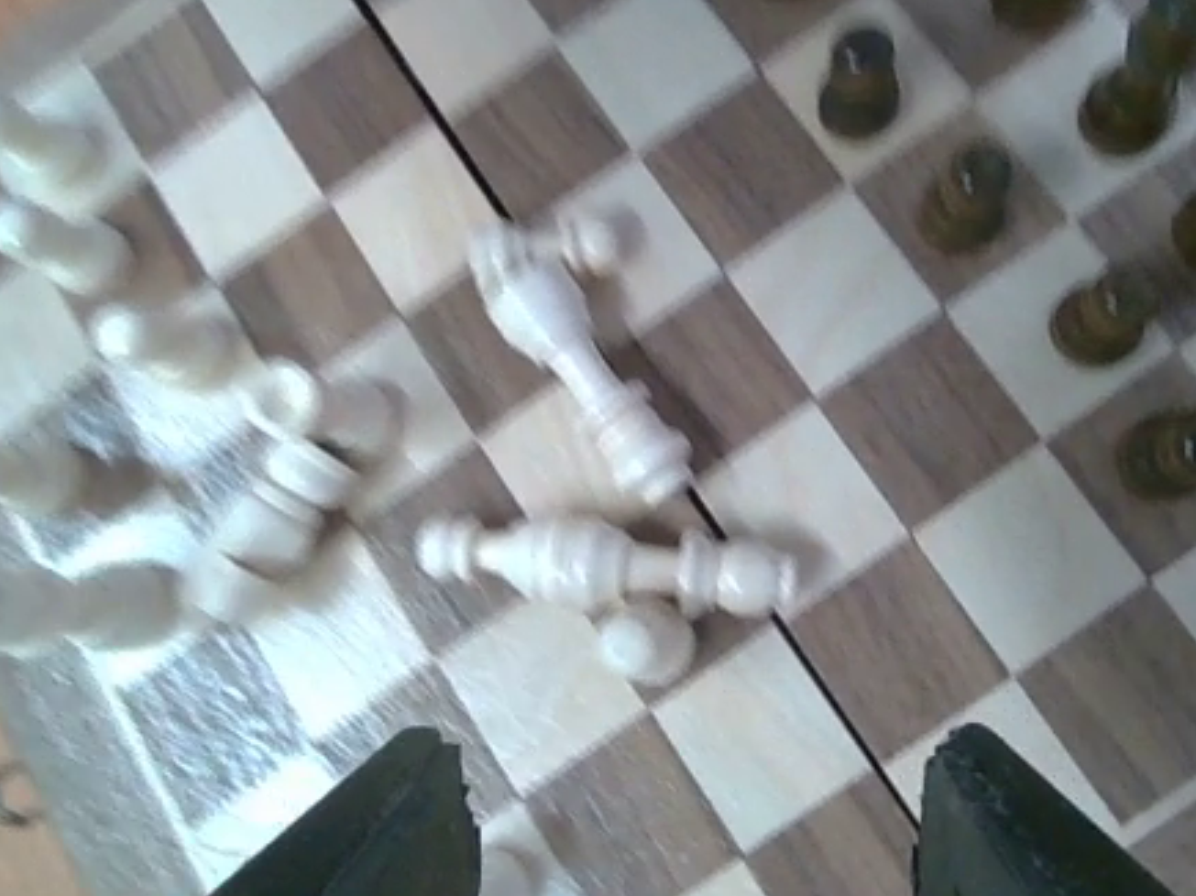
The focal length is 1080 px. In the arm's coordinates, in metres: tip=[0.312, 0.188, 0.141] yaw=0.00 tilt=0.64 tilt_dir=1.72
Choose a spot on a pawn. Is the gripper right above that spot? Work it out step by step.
Pawn: at (1178, 452)
Spot straight below the gripper: (757, 692)
Error right in the image ≈ 0.069 m
Error up in the image ≈ 0.041 m
Image right, in the arm's axes = (cos(yaw), sin(yaw)) = (cos(0.00), sin(0.00)) = (1.000, 0.000)
Image up, in the arm's axes = (-sin(yaw), cos(yaw)) = (0.000, 1.000)
Move = error right * image right + error up * image up = 0.069 * (1.000, 0.000) + 0.041 * (0.000, 1.000) = (0.069, 0.041) m
New position = tip + move = (0.312, 0.188) + (0.069, 0.041) = (0.381, 0.229) m
Length of the move = sqrt(0.069^2 + 0.041^2) = 0.080 m
Lined up (within 0.02 m)? 0.080 >= 0.02, so no
